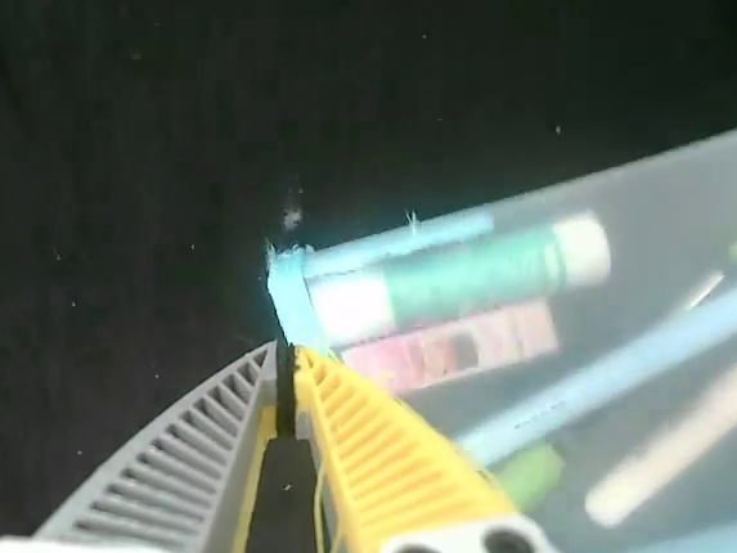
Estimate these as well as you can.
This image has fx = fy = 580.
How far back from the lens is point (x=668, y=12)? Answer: 18.7 centimeters.
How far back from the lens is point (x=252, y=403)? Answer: 11.2 centimeters.
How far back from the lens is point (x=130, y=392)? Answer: 18.5 centimeters.
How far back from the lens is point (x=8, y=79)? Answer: 19.1 centimeters.
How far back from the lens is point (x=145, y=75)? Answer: 19.0 centimeters.
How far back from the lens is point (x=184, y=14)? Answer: 19.0 centimeters.
